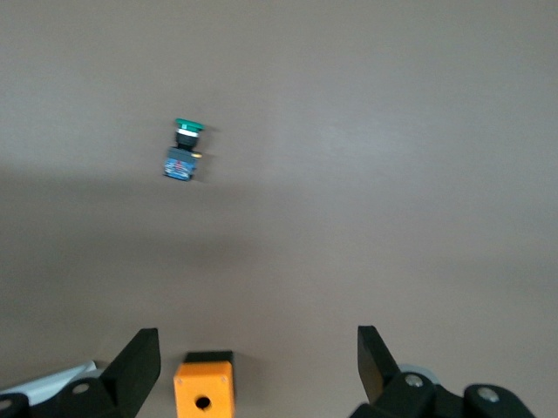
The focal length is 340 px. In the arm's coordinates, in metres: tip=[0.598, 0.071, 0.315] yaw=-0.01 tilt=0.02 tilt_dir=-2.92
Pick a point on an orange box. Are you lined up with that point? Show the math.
Orange box: at (204, 391)
Going straight down, the gripper lands at: (275, 225)
Offset right in the picture ~ -0.097 m
Offset up in the picture ~ -0.217 m
Picture right, in the arm's axes = (cos(yaw), sin(yaw)) = (cos(-0.01), sin(-0.01)) = (1.000, -0.010)
Picture up, in the arm's axes = (-sin(yaw), cos(yaw)) = (0.010, 1.000)
Move = offset right * picture right + offset up * picture up = -0.097 * (1.000, -0.010) + (-0.217) * (0.010, 1.000) = (-0.099, -0.216) m
New position = tip + move = (0.598, 0.071) + (-0.099, -0.216) = (0.499, -0.145) m
Length of the move = sqrt((-0.099)**2 + (-0.216)**2) = 0.238 m
Lined up (within 0.02 m)? 0.238 >= 0.02, so no
